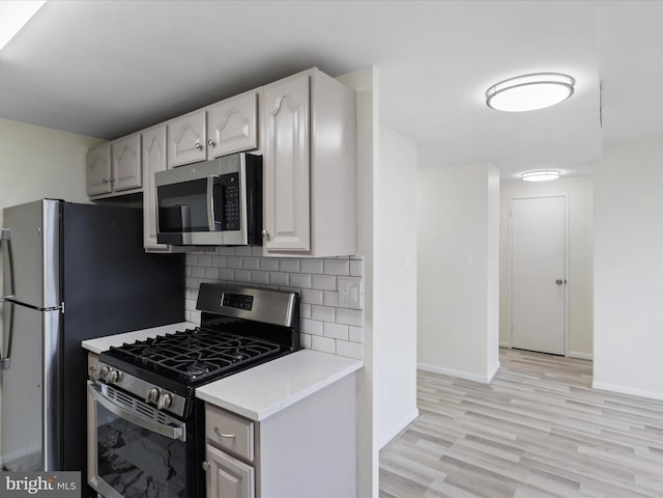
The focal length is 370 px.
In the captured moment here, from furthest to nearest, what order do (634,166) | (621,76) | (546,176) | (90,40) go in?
(546,176) > (634,166) > (621,76) > (90,40)

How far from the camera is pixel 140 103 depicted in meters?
2.22

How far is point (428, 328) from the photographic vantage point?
424 cm

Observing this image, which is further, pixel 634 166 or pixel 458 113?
pixel 634 166

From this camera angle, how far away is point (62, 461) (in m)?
2.07

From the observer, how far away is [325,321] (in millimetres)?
1938

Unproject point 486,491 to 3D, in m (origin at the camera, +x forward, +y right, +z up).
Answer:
(2.21, 0.92, -1.44)

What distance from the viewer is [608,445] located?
2699 millimetres

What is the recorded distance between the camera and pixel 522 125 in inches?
105

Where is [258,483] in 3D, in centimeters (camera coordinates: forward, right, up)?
(132, -26, -83)

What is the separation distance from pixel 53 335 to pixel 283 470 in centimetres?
151

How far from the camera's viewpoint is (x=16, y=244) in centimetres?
224

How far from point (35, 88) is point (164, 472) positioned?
2038mm

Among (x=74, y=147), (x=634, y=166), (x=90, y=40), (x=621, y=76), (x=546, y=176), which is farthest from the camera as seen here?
(x=546, y=176)

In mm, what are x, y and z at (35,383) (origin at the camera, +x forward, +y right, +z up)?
(2070, -1646, -747)

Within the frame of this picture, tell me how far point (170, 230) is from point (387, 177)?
1.51 metres

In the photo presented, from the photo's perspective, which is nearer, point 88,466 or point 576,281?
point 88,466

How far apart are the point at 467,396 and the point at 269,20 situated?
3482 mm

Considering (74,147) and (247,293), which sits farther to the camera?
(74,147)

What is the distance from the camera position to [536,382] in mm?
3955

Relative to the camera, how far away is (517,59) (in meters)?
1.71

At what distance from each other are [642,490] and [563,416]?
0.94 metres

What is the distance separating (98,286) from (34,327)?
371 millimetres
